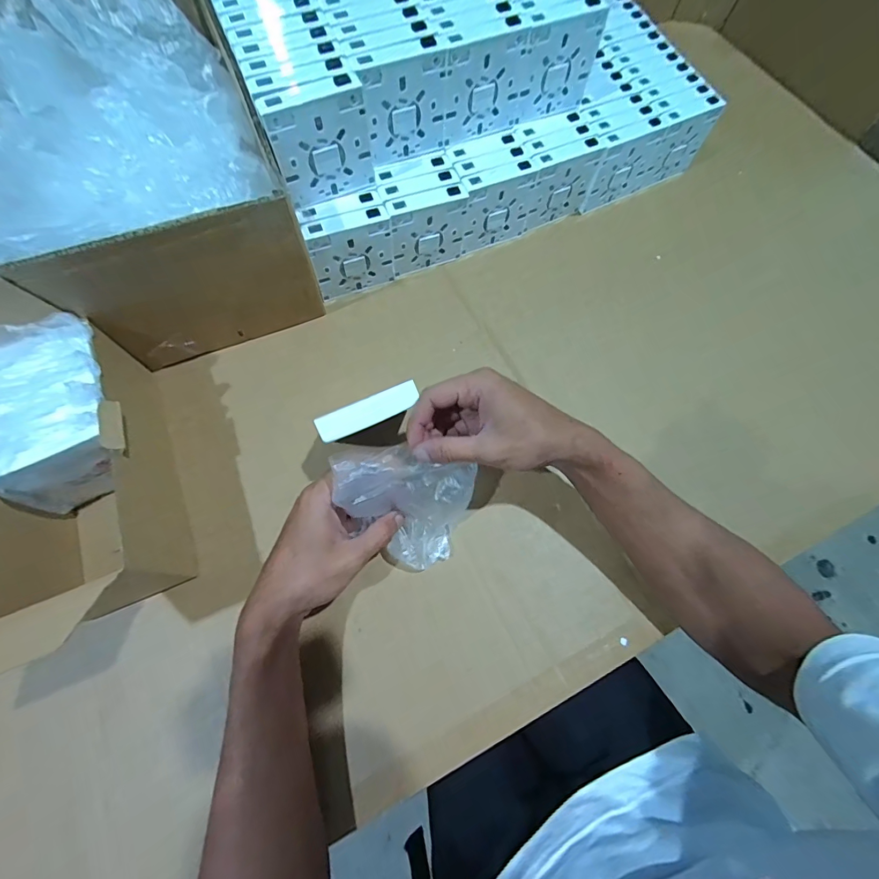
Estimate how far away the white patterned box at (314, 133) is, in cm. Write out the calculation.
Edges: (300, 83), (340, 194)
True size ≈ 10.5 cm
Size in the image = √((340 − 300)² + (194 − 83)²) = 118 px
Focal length ≈ 410 px
Distance from the camera = focal length × true size / size in the image = 410 × 10.5 / 118 = 36.5 cm
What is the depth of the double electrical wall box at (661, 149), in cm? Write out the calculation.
Edges: (580, 211), (724, 101)
True size ≈ 22.4 cm
Size in the image = √((724 − 580)² + (211 − 101)²) = 181 px
Distance from the camera = focal length × true size / size in the image = 410 × 22.4 / 181 = 50.7 cm
